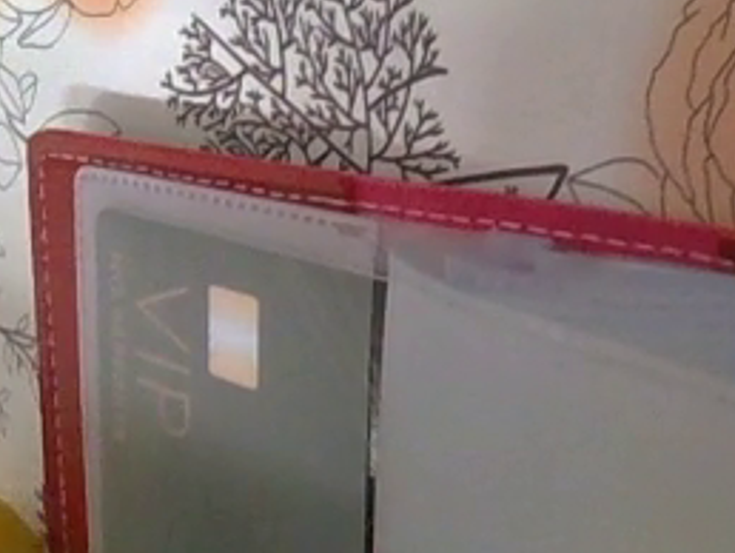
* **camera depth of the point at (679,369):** 0.091 m.
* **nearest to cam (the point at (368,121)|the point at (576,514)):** The point at (576,514).
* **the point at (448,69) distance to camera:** 0.116 m.
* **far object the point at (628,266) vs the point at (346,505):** The point at (346,505).
